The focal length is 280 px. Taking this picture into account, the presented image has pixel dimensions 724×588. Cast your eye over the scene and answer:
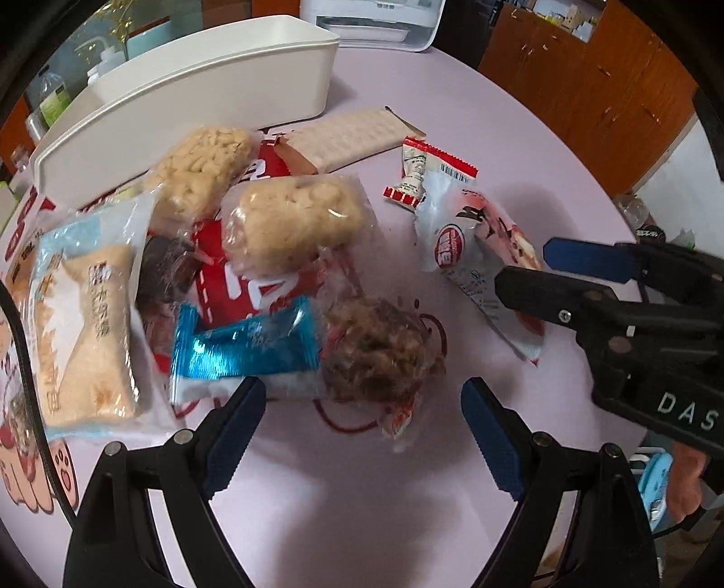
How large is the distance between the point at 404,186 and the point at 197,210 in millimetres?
138

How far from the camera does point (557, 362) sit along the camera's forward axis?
0.16m

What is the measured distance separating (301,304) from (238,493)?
107mm

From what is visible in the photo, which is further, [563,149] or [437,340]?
[563,149]

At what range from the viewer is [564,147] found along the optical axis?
30.6 centimetres

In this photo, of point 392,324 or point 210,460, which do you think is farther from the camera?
point 392,324

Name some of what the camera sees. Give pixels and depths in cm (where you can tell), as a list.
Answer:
- pink table (453, 113): 26.8 cm
- red printed bag (235, 266): 13.8 cm
- clear-wrapped brown snack (380, 348)
- light blue packet (86, 326)
- blue foil packet (245, 348): 11.7 cm

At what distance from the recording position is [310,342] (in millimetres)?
133

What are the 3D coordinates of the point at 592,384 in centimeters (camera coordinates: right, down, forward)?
(18.4, 6.2, 15.7)

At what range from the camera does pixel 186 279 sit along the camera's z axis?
13.9cm

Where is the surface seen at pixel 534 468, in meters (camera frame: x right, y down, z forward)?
(0.051, 0.047, 0.059)

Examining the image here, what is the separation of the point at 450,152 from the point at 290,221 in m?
0.18

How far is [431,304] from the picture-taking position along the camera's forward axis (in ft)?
0.54

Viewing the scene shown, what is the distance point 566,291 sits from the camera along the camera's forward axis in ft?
0.25

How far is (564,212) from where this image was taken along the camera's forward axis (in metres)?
0.23

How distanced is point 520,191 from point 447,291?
15.7 cm

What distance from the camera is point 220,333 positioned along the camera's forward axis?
0.11 m

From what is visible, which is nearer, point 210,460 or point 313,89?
point 210,460
